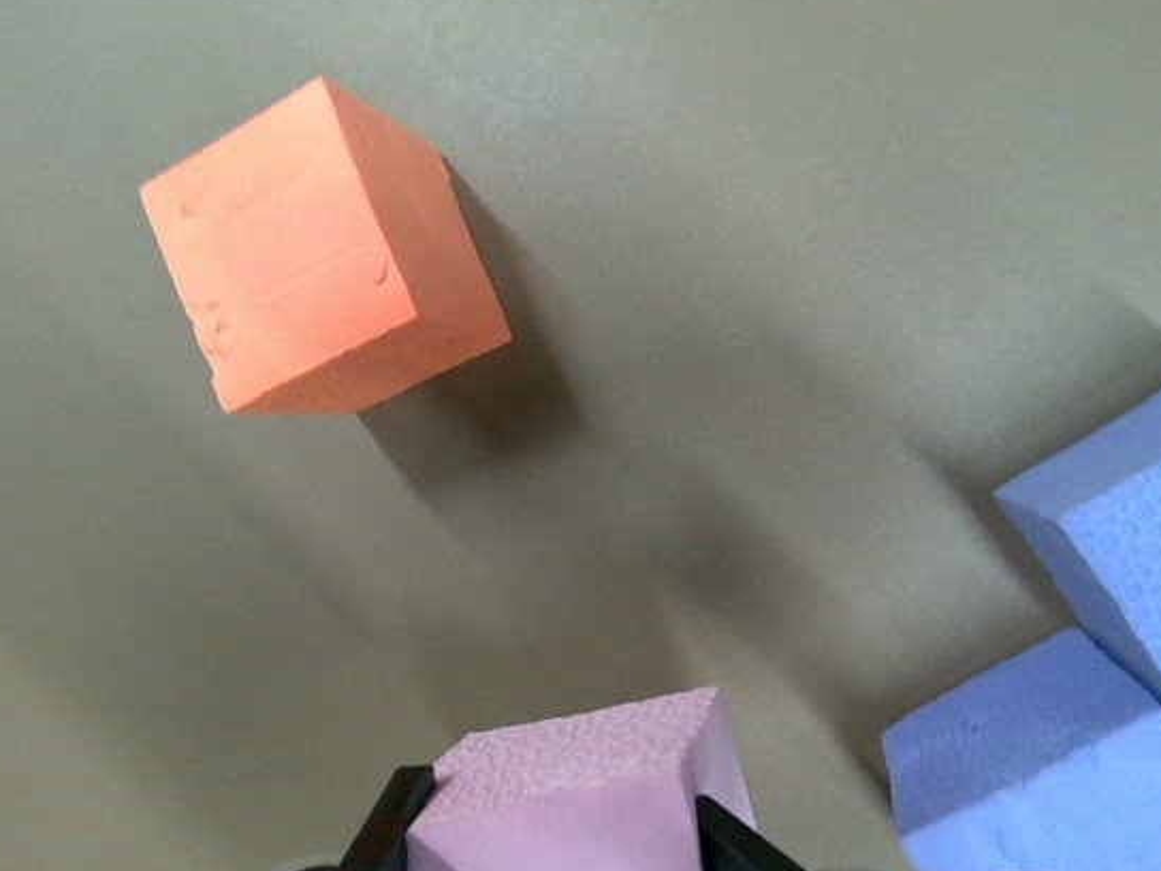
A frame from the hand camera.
**For my lab report, what is the width of the orange block located at (x=316, y=244)?**
7.8 cm.

**depth check: the blue block located at (x=1046, y=767) vs the orange block located at (x=316, y=244), which is farther**
The orange block.

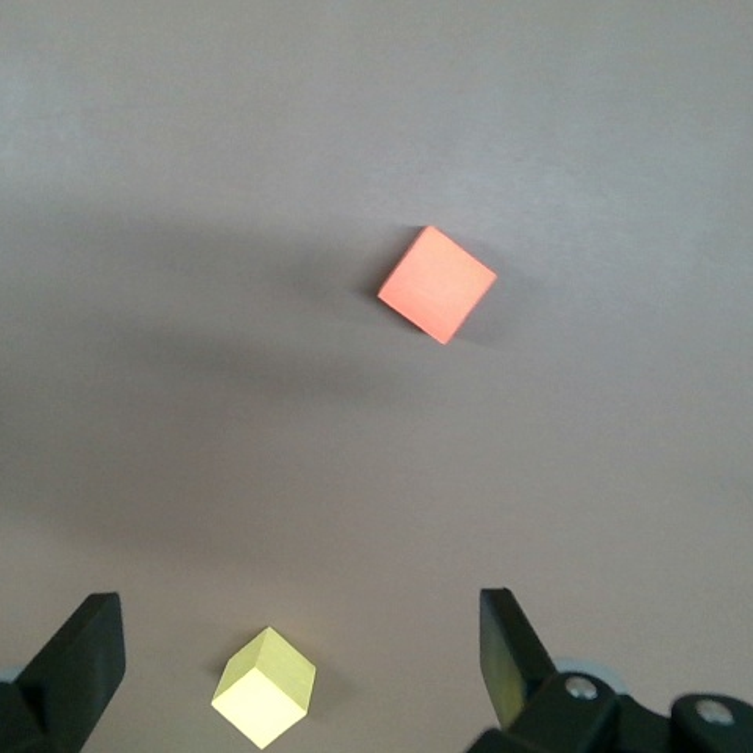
**For my lab report, what is the width of the yellow cube located at (x=267, y=681)?**
8.5 cm.

**depth check: the yellow cube located at (x=267, y=681) vs the orange block, which is farther**
The yellow cube.

